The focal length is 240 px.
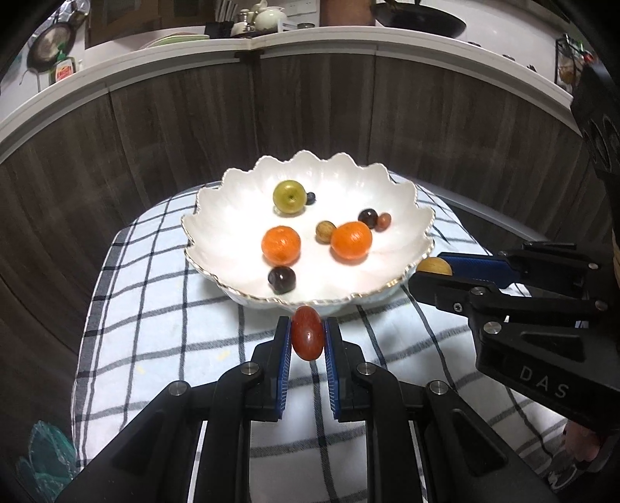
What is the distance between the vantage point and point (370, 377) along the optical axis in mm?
75

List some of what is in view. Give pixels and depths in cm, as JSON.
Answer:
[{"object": "scalloped white bowl", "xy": [421, 217], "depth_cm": 25.3}, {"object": "checked cloth", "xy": [155, 329], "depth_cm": 21.1}, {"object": "red grape", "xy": [307, 337], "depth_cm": 11.2}]

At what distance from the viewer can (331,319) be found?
4.70 inches

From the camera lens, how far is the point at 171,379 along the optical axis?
0.176 m

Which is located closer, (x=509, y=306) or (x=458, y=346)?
(x=509, y=306)

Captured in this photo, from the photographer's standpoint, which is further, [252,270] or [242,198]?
[242,198]

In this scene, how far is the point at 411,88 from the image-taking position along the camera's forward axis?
0.396 meters

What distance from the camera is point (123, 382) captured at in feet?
0.533

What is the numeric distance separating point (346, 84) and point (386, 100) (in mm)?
108

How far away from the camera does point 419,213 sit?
258 mm

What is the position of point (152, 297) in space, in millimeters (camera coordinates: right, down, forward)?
(-184, 41, 240)

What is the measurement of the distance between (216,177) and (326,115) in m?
0.366

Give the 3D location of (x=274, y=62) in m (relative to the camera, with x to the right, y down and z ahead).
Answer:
(-0.092, -0.576, 0.499)

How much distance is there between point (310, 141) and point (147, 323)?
0.630 metres

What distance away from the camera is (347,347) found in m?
0.099

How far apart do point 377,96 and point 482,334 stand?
590mm

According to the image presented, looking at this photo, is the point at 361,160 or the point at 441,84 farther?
the point at 361,160

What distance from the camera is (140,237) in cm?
32.0
